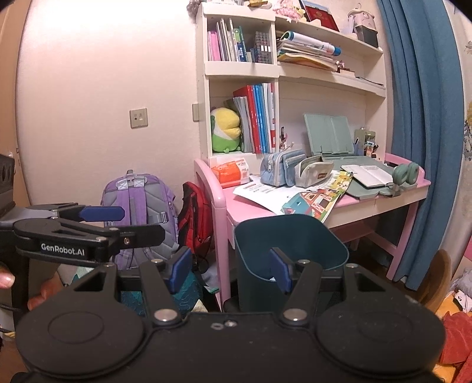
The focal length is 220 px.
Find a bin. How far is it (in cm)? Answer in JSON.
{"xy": [300, 236], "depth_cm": 57.0}
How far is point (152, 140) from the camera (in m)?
0.97
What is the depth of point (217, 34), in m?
0.70
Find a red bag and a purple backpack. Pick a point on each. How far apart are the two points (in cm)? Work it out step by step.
Red bag: at (195, 218), depth ≈ 87.6 cm
Purple backpack: at (146, 200), depth ≈ 91.8 cm
Gap in the image plane ≈ 24.1 cm
Depth gap = 91.8 − 87.6 = 4.2 cm
Total distance = √(gap in the image plane² + depth gap²) = √(24.1² + 4.2²) = 24.5 cm
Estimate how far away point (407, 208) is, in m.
1.04
